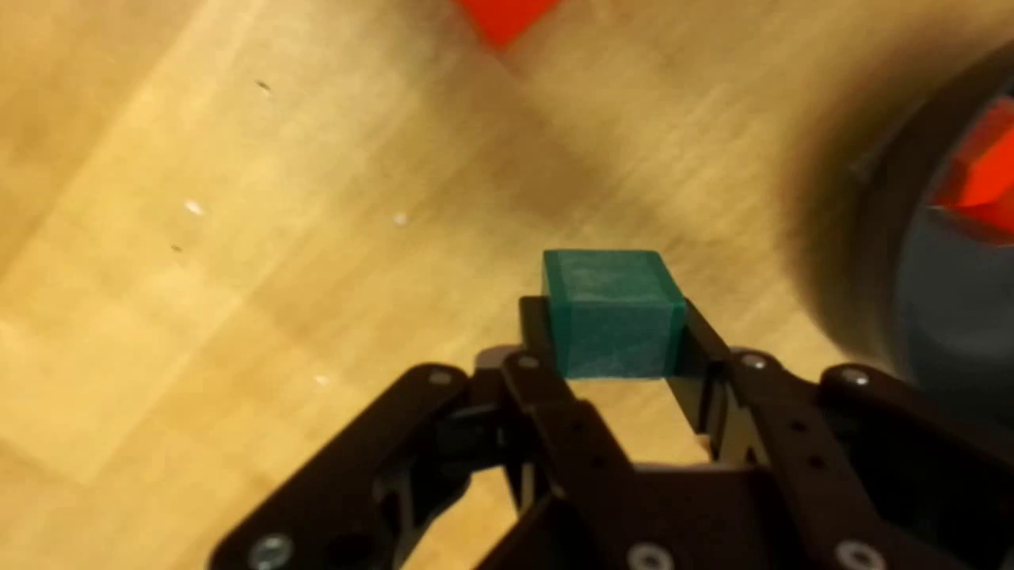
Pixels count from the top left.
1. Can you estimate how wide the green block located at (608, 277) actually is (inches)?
Around 1.4 inches
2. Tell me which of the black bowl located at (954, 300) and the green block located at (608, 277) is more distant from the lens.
The black bowl
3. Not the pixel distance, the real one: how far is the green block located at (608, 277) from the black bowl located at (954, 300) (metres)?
Around 0.197 metres
